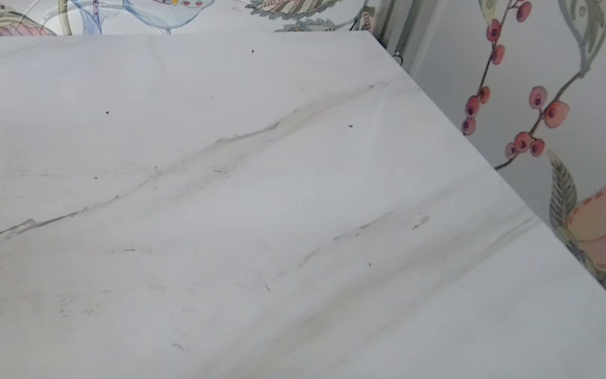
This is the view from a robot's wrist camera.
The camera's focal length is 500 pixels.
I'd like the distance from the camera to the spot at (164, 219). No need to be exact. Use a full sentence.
Relative to the camera, the spot at (164, 219) sits at a depth of 10 inches.
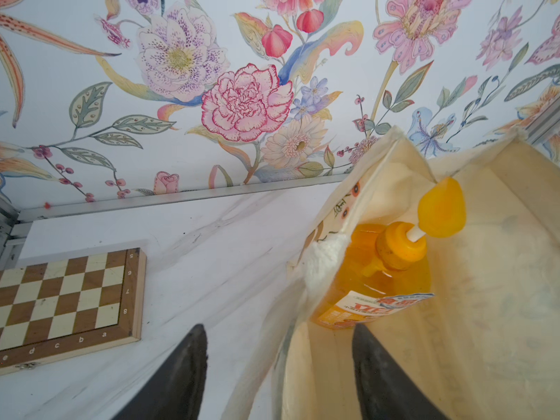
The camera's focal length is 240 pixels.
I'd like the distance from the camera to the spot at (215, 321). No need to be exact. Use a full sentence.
Relative to the camera, the spot at (215, 321) sits at a depth of 14 inches.
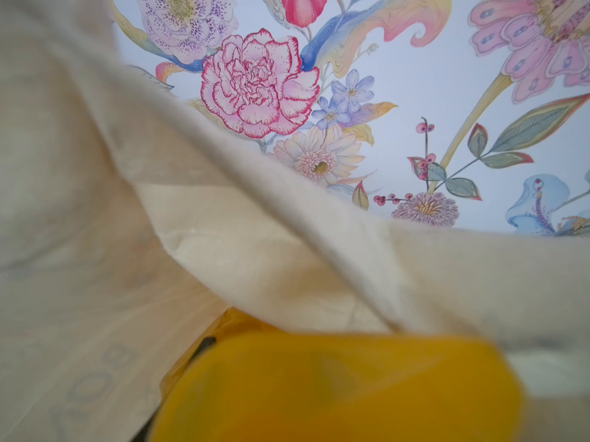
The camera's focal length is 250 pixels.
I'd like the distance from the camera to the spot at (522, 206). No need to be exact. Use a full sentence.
Relative to the camera, the spot at (522, 206) sits at a depth of 15 inches.
